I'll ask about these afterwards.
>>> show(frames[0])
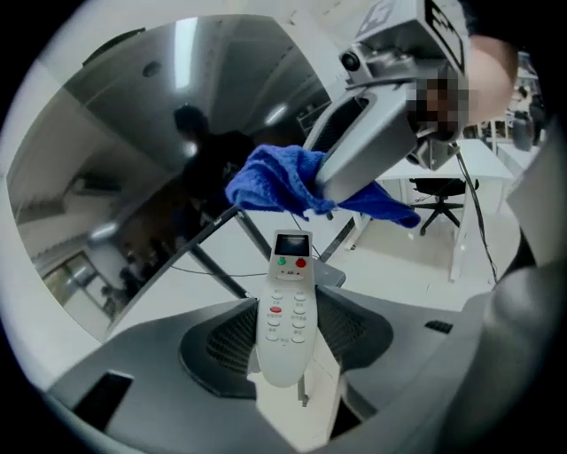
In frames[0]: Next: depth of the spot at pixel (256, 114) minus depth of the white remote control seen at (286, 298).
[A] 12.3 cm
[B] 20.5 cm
B

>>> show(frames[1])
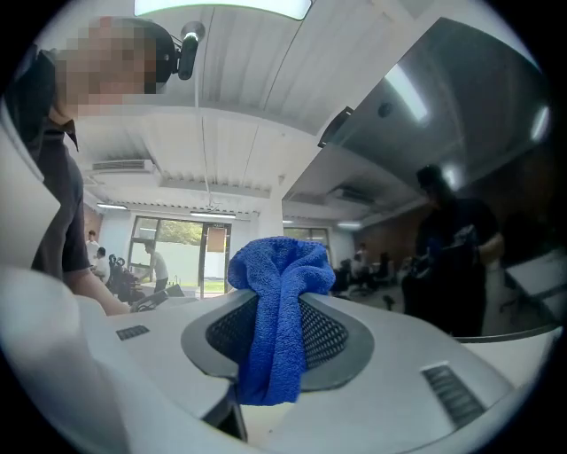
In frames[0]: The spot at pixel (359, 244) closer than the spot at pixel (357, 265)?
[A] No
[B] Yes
A

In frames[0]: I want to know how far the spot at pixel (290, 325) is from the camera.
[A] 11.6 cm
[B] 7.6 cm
B

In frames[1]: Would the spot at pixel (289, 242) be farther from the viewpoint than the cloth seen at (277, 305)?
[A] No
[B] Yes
B

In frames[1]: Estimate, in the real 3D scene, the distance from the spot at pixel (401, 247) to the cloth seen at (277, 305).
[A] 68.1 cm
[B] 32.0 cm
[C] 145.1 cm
B

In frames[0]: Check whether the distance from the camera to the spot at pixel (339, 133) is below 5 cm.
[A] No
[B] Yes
A

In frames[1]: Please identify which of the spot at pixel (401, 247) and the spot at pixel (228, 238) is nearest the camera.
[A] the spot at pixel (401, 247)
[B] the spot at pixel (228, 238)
A

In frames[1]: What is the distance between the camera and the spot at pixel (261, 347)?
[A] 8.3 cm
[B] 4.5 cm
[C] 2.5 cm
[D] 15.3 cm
A

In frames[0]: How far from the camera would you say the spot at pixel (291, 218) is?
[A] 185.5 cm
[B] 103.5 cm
B

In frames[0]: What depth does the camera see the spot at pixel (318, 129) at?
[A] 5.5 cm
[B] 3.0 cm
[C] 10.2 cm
C

